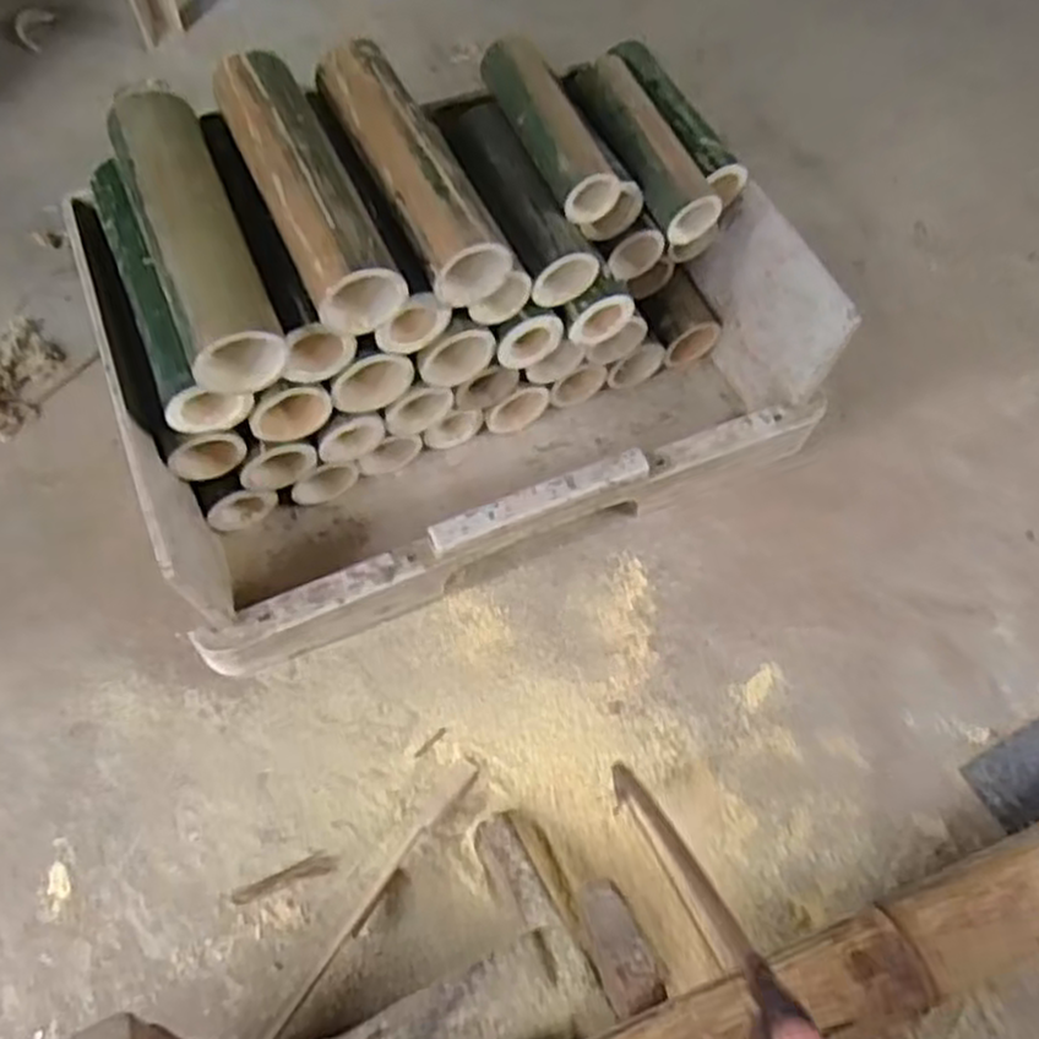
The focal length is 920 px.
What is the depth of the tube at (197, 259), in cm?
66.9
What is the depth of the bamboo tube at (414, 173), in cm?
71.6
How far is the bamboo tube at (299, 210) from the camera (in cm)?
69.3
